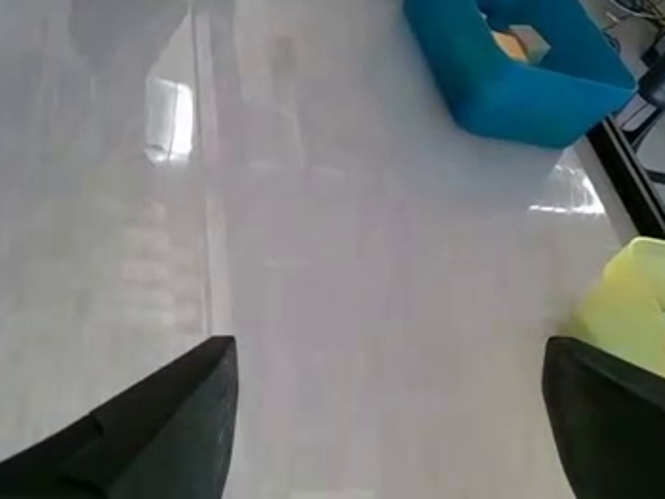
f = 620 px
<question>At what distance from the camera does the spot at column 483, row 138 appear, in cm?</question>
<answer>46.3 cm.</answer>
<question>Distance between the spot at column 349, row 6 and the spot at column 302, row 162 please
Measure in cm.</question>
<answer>20.7 cm.</answer>
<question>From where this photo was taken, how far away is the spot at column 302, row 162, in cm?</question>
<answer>37.2 cm.</answer>
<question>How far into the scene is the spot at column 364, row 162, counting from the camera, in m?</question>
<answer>0.394 m.</answer>
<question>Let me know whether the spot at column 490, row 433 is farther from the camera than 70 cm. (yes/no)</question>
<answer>No.</answer>
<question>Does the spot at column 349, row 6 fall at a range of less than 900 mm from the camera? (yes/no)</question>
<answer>Yes.</answer>
